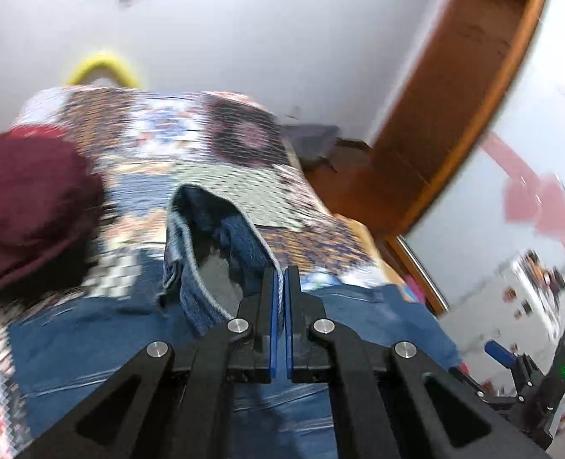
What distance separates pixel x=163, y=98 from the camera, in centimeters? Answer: 56.3 cm.
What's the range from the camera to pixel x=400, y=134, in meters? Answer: 1.876 m.
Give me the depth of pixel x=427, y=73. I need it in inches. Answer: 59.5 in.
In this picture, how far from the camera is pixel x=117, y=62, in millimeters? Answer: 907 mm.
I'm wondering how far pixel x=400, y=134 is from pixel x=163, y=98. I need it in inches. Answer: 74.0 in.
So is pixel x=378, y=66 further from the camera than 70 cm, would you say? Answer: Yes.
